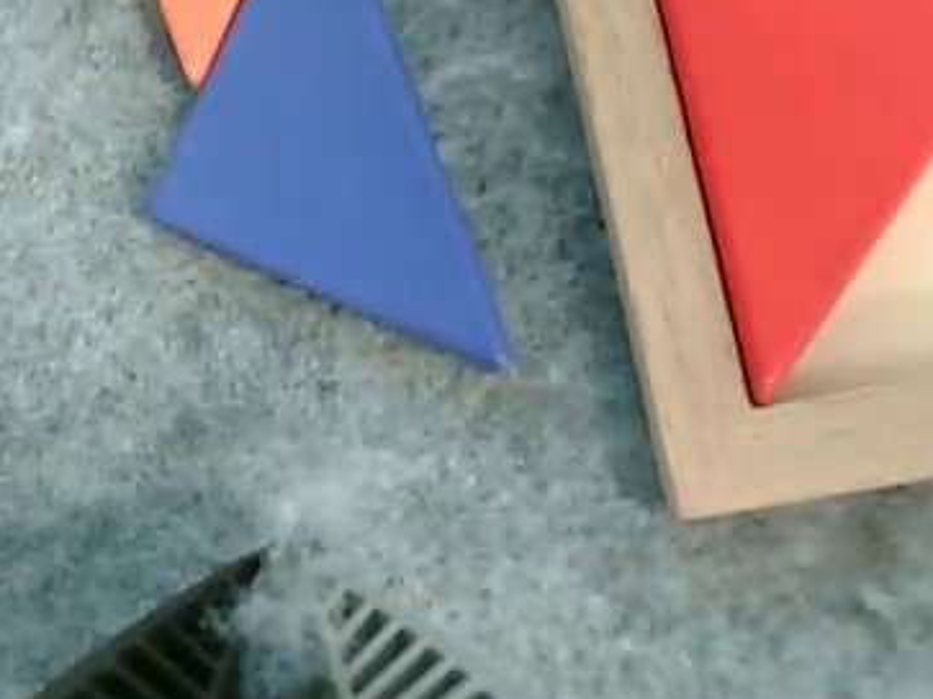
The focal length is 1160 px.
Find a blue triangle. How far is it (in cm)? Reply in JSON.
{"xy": [307, 173], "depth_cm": 13.3}
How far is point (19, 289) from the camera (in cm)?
15.3
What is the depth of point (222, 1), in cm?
13.8
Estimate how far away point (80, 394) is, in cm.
14.9
